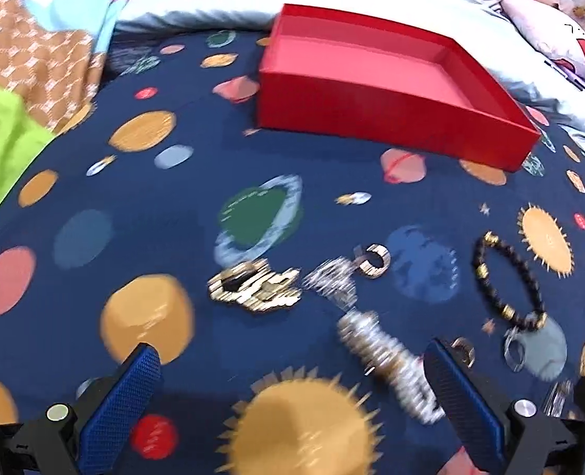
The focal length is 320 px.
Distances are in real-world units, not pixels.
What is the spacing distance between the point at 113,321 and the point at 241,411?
0.075m

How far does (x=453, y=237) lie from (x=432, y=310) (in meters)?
0.057

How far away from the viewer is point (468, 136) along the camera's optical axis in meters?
0.222

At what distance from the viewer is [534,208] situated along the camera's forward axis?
22.3cm

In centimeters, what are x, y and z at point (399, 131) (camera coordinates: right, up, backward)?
(8.1, 8.1, -22.7)

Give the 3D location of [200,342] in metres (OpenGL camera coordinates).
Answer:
(-0.042, -0.048, -0.138)

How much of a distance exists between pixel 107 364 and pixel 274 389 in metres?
0.079

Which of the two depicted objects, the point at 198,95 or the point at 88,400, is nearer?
the point at 88,400

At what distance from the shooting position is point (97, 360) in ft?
0.407

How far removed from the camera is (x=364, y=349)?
0.137 m

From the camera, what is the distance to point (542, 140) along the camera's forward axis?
12.30 inches

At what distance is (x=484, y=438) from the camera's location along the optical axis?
6.2 centimetres

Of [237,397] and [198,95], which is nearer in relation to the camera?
[237,397]

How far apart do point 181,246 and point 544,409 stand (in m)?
0.233

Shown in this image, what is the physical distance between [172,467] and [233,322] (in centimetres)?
7.4

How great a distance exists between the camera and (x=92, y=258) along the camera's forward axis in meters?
0.155

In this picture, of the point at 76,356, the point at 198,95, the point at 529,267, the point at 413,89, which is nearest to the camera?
the point at 76,356

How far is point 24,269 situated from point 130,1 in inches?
18.15

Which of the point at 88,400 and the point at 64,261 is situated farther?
the point at 64,261

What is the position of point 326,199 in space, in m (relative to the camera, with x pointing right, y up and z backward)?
(0.021, 0.023, -0.198)

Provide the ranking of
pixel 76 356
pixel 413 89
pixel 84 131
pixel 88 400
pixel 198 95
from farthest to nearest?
pixel 413 89, pixel 198 95, pixel 84 131, pixel 76 356, pixel 88 400

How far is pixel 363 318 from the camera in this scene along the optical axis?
0.465 ft

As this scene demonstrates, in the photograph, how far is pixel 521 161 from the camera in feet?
0.766
